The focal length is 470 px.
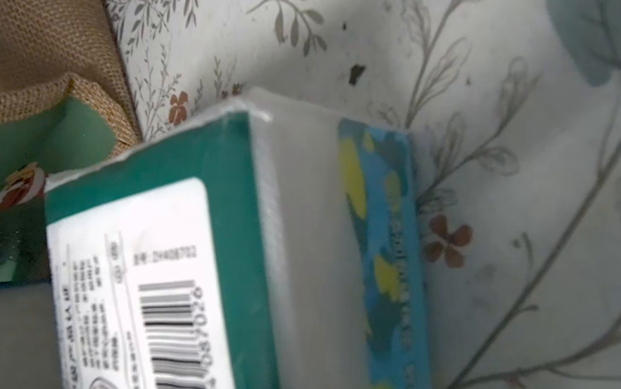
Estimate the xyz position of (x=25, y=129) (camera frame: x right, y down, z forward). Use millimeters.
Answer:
(-120, -24, 202)

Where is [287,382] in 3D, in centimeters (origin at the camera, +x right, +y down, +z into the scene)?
(-0.4, 3.0, 7.6)

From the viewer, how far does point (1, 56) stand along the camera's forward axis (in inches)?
8.55

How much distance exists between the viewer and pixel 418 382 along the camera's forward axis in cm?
10.2

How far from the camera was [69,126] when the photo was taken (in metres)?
0.22

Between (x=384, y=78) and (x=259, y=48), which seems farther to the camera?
(x=259, y=48)

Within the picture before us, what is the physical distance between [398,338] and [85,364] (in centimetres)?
7.8

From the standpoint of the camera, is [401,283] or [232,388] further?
[401,283]

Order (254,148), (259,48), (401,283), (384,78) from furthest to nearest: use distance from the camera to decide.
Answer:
(259,48) → (384,78) → (401,283) → (254,148)

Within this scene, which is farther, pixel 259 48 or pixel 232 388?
pixel 259 48

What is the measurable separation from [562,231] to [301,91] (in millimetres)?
83

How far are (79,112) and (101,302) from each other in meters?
0.13

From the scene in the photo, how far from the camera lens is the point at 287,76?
0.495 ft

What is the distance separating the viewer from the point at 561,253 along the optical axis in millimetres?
93

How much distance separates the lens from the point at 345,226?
0.298 feet

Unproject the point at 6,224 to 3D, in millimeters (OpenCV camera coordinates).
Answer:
(-173, 17, 268)

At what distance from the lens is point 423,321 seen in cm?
10.7

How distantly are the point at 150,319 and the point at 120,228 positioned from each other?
2.0cm

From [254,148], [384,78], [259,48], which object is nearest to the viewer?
[254,148]

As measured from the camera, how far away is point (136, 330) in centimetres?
10.0

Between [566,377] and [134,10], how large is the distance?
21.5 cm

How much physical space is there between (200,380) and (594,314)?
77 mm

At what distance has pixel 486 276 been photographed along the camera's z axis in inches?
4.08
